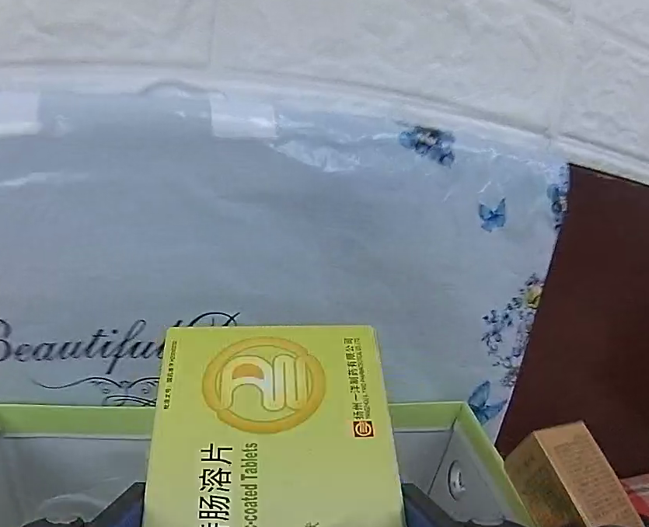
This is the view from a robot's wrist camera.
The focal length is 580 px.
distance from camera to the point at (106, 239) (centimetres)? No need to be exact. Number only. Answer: 26
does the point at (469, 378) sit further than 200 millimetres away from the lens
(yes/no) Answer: Yes
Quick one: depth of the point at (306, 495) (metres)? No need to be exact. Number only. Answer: 0.13
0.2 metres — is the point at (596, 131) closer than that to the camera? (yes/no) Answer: No
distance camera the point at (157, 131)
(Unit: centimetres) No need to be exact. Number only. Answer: 25
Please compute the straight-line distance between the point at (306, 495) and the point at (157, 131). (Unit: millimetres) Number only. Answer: 180
